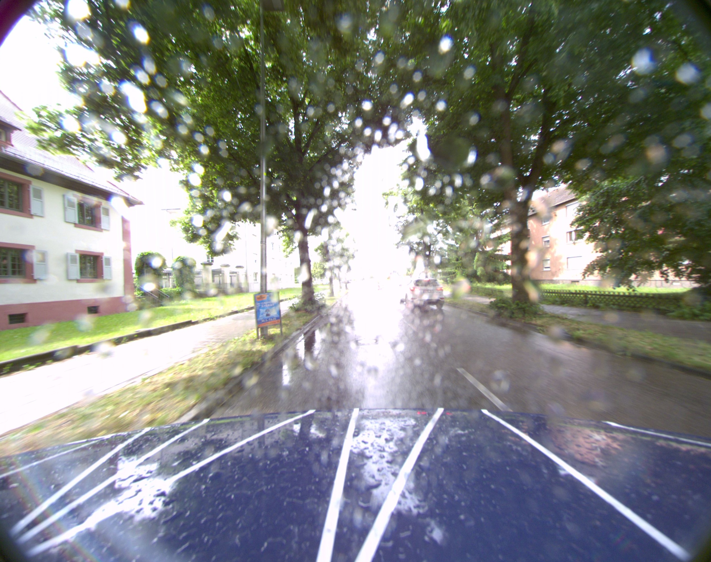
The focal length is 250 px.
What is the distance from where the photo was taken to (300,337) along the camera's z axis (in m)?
7.51

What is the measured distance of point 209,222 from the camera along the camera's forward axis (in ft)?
31.1

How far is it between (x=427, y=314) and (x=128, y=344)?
34.5ft

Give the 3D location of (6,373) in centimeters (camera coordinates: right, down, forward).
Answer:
(-602, 154, 429)

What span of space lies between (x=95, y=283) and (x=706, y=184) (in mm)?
29251

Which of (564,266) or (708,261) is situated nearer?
(708,261)

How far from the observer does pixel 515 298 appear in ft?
29.3

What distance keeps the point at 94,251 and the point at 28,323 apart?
464 cm

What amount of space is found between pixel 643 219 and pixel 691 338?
669 cm

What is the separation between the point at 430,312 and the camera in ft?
41.2

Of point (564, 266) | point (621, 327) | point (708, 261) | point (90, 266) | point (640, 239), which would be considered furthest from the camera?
point (564, 266)

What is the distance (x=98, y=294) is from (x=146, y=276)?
3.68 m

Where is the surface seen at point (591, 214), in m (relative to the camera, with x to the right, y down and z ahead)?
(12.80, -3.76, 13.61)

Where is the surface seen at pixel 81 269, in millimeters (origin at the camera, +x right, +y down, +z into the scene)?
(-15156, -779, 13734)

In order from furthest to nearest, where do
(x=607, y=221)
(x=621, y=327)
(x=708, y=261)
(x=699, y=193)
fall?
(x=607, y=221), (x=699, y=193), (x=708, y=261), (x=621, y=327)

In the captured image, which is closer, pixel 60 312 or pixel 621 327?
pixel 621 327

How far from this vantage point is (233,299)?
22.0 m

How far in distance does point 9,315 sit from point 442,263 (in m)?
25.3

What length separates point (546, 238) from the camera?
29.9 m

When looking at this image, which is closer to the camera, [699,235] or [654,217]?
[699,235]

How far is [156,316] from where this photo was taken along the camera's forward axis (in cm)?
1238

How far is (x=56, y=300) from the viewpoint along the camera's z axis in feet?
40.6

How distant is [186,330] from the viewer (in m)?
8.60
